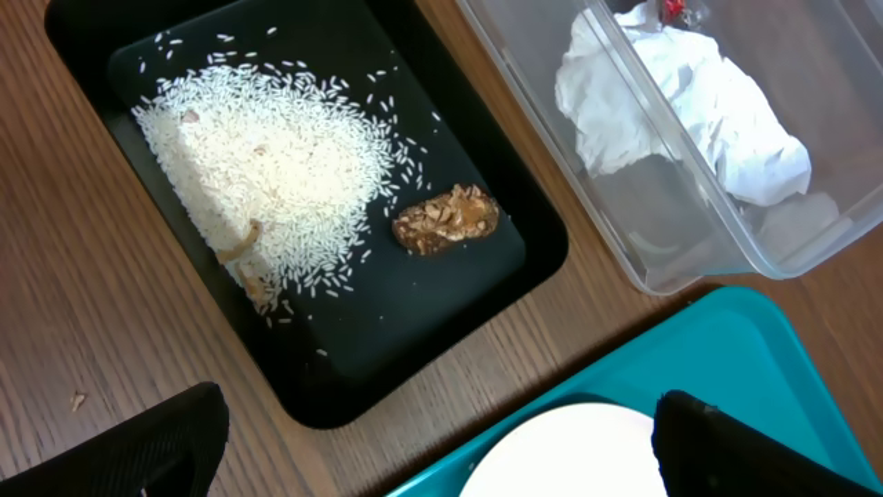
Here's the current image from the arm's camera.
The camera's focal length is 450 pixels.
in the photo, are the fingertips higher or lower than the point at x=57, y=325 lower
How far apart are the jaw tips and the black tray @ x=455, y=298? 0.190 meters
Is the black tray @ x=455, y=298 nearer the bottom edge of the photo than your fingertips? no
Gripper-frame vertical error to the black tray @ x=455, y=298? 0.081 meters down
